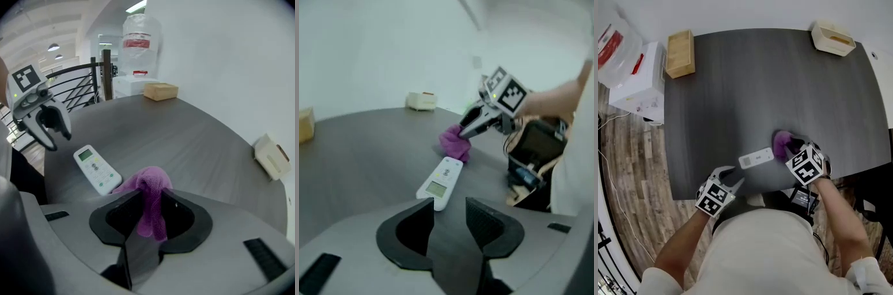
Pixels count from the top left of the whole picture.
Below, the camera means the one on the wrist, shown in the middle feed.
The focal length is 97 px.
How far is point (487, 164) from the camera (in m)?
0.299
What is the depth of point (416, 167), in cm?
21.3
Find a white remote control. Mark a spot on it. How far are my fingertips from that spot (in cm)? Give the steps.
Where the fingertips would meet: at (454, 196), depth ≈ 11.0 cm
White remote control: at (441, 182), depth ≈ 17.2 cm
Ahead = object depth - fingertip depth = 17.2 - 11.0 = 6.2 cm
Right of the fingertips ≈ -1.9 cm
Down from the fingertips ≈ 0.3 cm
Total distance = sqrt(ahead^2 + right^2 + down^2) = sqrt(6.2^2 + (-1.9)^2 + 0.3^2) = 6.5 cm
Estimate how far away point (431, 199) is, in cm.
9.3
